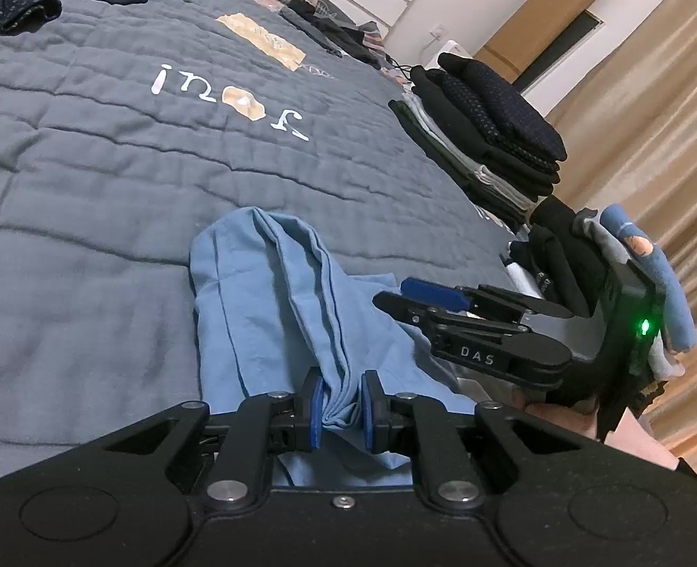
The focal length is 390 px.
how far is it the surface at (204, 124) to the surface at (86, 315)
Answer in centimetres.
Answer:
23.3
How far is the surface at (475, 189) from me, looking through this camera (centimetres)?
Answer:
69.6
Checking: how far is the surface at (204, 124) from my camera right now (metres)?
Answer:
0.322
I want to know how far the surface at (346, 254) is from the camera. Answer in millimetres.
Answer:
338
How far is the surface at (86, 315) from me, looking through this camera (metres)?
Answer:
0.154
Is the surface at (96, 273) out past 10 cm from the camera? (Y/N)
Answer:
Y
